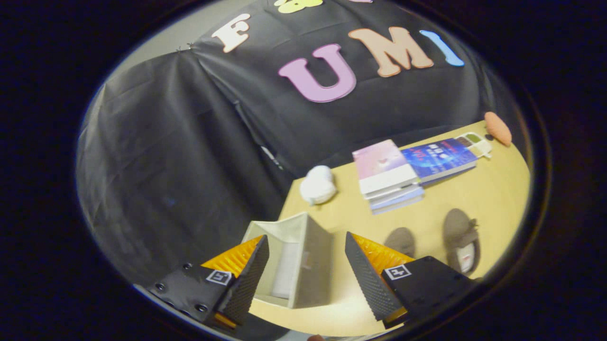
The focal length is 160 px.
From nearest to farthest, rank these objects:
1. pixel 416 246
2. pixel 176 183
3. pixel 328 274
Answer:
pixel 416 246 → pixel 328 274 → pixel 176 183

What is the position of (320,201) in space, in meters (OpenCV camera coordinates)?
(0.048, 0.104, 0.562)

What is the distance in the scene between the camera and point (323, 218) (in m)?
0.51

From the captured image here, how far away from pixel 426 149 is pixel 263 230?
0.62 m

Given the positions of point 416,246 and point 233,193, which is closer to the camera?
point 416,246

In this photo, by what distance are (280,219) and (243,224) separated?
0.20 meters

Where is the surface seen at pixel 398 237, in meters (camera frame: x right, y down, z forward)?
(0.233, 0.179, 0.320)

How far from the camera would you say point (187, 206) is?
0.46m

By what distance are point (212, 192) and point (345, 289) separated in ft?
2.04

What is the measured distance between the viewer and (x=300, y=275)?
228 millimetres

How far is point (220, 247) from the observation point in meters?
0.51

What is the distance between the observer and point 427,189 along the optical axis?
372 millimetres

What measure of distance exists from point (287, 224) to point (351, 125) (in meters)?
0.60

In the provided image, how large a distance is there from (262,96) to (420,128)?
0.83m

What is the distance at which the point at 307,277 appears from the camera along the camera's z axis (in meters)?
0.24

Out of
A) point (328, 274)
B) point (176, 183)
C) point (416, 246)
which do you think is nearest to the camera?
point (416, 246)

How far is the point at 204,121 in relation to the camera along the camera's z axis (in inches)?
22.87

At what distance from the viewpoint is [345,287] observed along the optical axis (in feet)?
0.89

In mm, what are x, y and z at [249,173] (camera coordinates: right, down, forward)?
(-299, -21, 759)

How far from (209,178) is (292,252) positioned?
0.47 m

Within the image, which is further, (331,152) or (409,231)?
(331,152)

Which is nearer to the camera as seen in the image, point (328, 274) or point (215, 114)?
point (328, 274)

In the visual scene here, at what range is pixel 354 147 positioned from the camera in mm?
782
